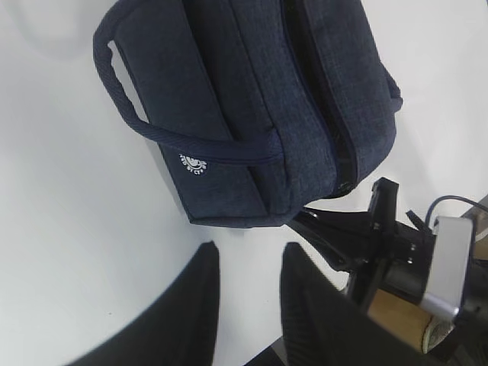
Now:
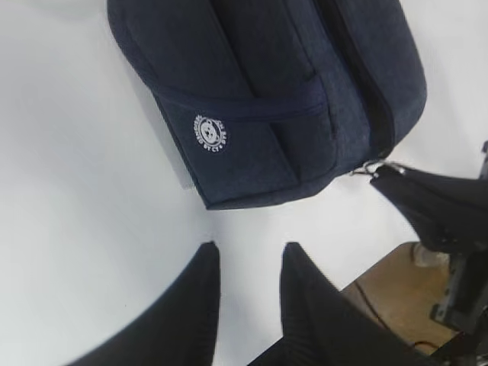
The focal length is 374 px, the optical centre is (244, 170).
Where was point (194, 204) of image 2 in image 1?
[181, 216]
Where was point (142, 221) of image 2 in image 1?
[130, 231]
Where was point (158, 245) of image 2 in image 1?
[145, 255]
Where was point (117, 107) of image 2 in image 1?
[112, 121]
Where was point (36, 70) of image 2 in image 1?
[36, 82]
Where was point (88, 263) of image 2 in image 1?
[76, 270]
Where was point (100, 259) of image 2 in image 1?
[88, 267]
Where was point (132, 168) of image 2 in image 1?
[123, 179]
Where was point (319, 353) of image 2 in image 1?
on the gripper
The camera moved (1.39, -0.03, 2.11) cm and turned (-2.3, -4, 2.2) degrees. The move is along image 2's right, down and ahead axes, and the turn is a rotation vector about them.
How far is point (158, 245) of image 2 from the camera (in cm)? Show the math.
In image 1: (145, 255)
Lens distortion: small
Corrected for the turn = (145, 255) rotated by (2.3, 4, -2.2) degrees = (176, 241)
Shift in x = 176 - 158 = 18 px
Pixels from centre = 176 - 244 = -68 px
Depth = (focal length * move right - pixels from centre * move ahead) / shift = (374 * 1.39 - (-68) * 2.11) / 18 = (519.86 - (-143.48)) / 18 = 663.34 / 18 = 36.9 cm
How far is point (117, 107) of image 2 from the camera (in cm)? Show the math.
In image 1: (112, 121)
Lens distortion: small
Corrected for the turn = (112, 121) rotated by (2.3, 4, -2.2) degrees = (138, 111)
Shift in x = 138 - 117 = 21 px
Pixels from centre = 138 - 244 = -106 px
Depth = (focal length * move right - pixels from centre * move ahead) / shift = (374 * 1.39 - (-106) * 2.11) / 21 = (519.86 - (-223.66)) / 21 = 743.52 / 21 = 35.4 cm
